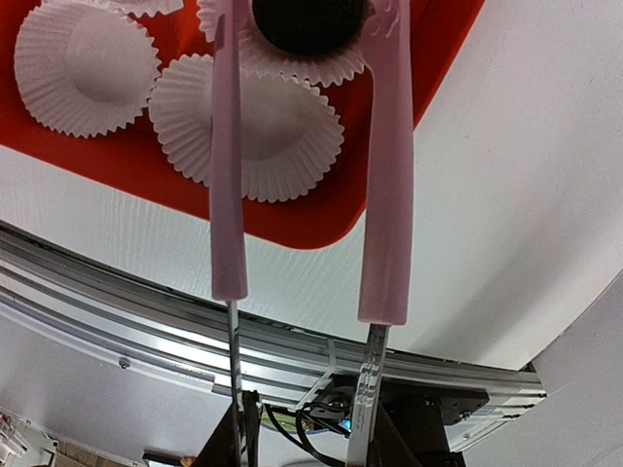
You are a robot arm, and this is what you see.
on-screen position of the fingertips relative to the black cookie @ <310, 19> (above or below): below
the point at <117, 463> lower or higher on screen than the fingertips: lower
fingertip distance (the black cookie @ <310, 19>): 0.142 meters
